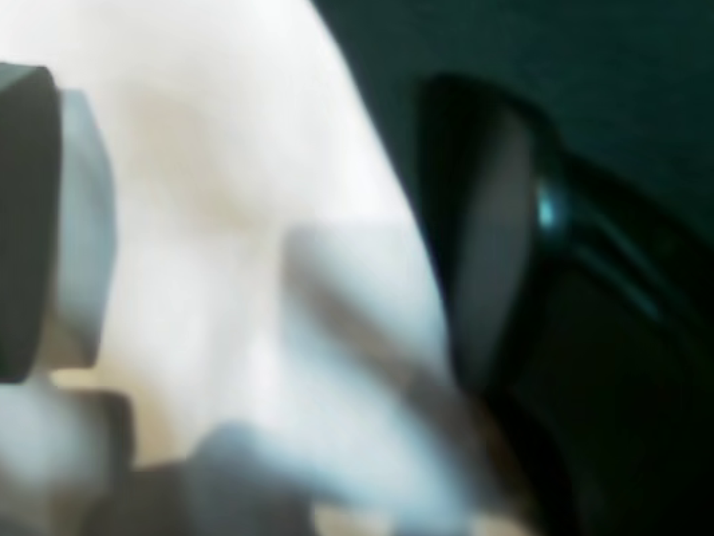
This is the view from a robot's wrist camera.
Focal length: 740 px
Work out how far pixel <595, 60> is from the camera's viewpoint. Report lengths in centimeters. 12.7 cm
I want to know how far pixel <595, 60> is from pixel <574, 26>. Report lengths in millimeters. 7 mm
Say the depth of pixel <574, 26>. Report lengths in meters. 0.126 m
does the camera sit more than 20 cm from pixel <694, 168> no
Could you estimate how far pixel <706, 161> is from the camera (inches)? 5.1 in
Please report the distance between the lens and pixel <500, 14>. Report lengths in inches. 5.0 in
